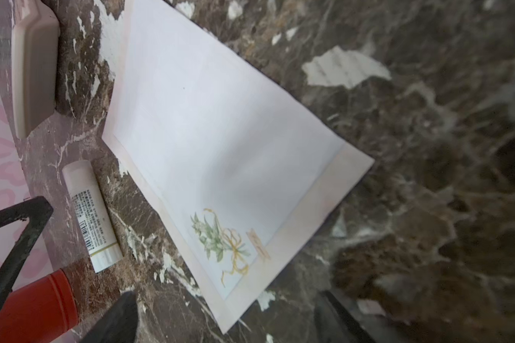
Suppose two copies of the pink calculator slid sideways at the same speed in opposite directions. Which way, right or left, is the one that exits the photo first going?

Left

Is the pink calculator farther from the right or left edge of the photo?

Right

